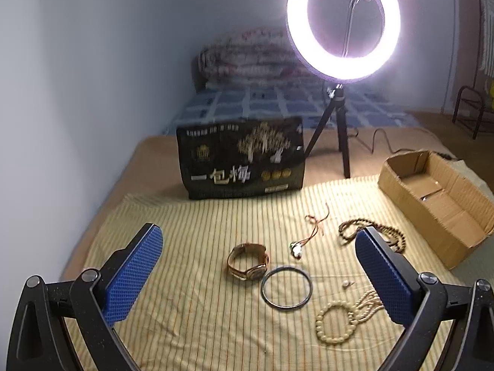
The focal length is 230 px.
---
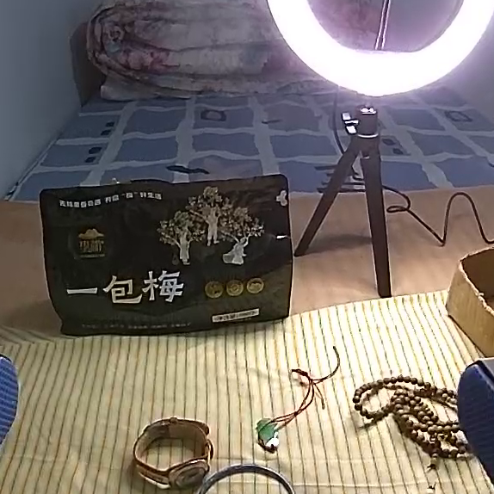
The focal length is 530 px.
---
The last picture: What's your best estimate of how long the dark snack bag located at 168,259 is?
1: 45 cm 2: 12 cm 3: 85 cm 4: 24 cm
4
